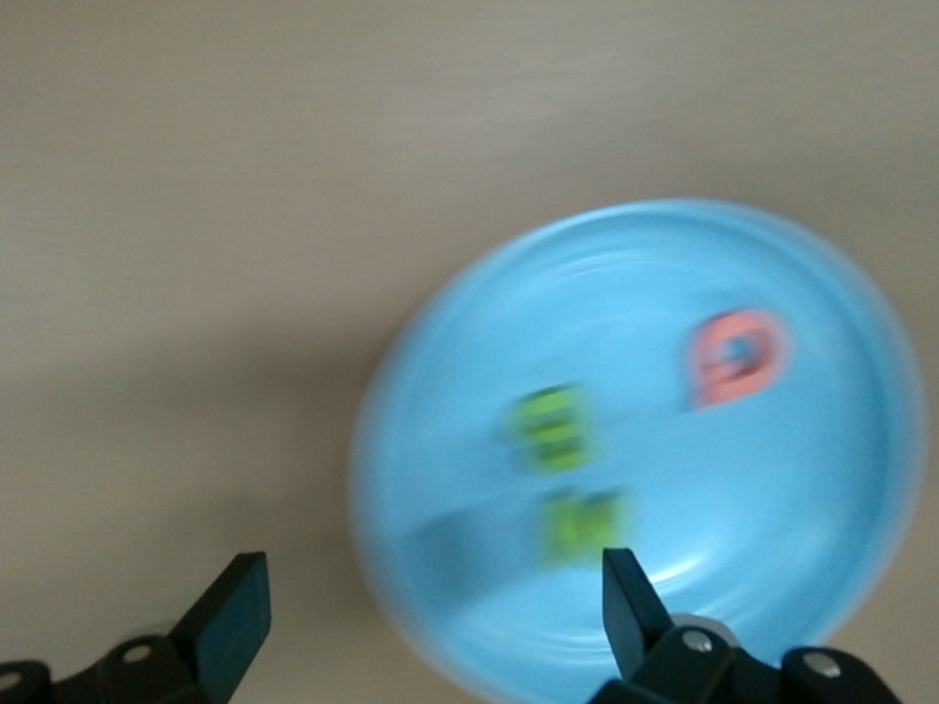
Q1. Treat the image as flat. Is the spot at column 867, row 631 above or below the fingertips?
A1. below

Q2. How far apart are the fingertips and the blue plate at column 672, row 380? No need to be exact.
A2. 0.12m

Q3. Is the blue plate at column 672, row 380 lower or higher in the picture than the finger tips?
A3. higher

